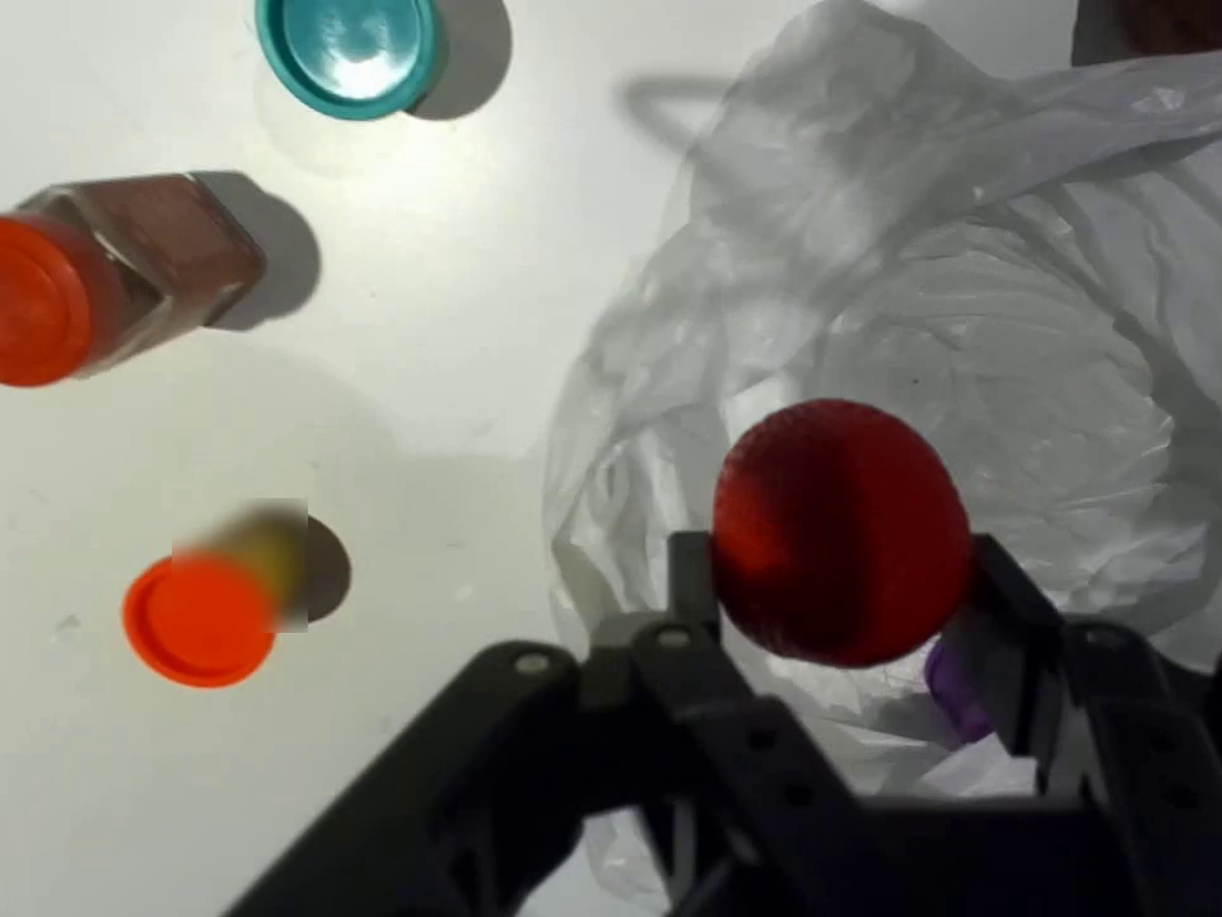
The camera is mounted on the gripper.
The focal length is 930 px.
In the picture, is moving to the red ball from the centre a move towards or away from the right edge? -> towards
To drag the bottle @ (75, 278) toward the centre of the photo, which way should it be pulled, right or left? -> right
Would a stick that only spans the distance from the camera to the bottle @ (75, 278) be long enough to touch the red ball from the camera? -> yes
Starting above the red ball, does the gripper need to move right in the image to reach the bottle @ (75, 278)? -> no
